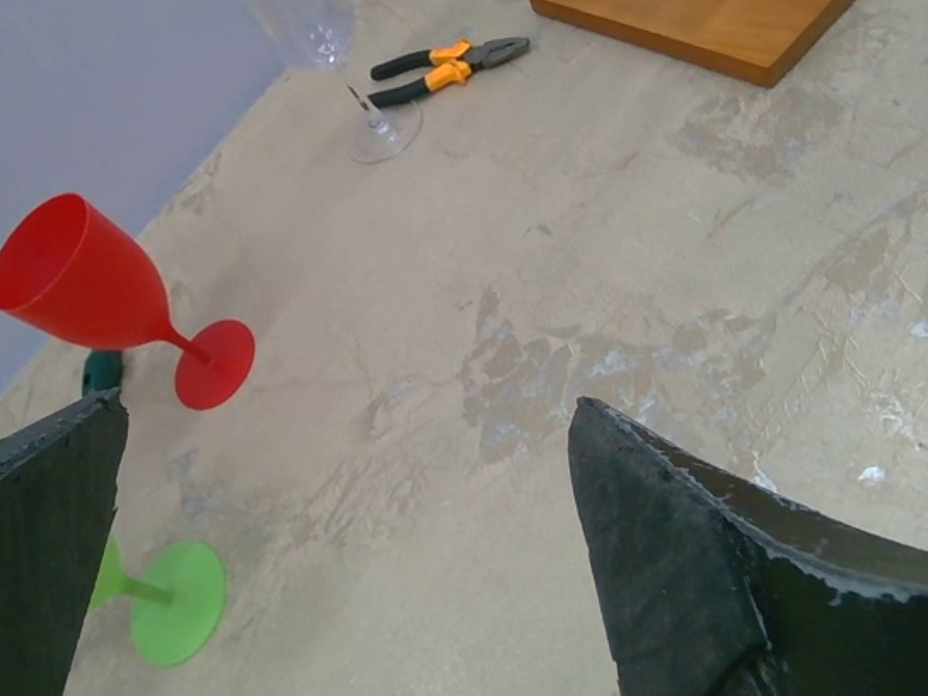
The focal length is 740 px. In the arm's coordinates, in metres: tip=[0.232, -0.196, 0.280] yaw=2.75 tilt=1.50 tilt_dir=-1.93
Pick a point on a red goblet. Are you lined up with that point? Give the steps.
Red goblet: at (75, 282)
Going straight down, the gripper lands at: (631, 648)
Gap right in the picture ~ -0.241 m
Gap up in the picture ~ 0.188 m
Picture right, in the arm's axes = (cos(yaw), sin(yaw)) = (cos(2.75), sin(2.75)) = (-0.924, 0.382)
Picture up, in the arm's axes = (-sin(yaw), cos(yaw)) = (-0.382, -0.924)
Move = gap right * picture right + gap up * picture up = -0.241 * (-0.924, 0.382) + 0.188 * (-0.382, -0.924) = (0.151, -0.266) m
New position = tip + move = (0.232, -0.196) + (0.151, -0.266) = (0.383, -0.462) m
Distance to move = sqrt(0.151**2 + (-0.266)**2) = 0.306 m
Lined up (within 0.02 m)? 0.306 >= 0.02, so no
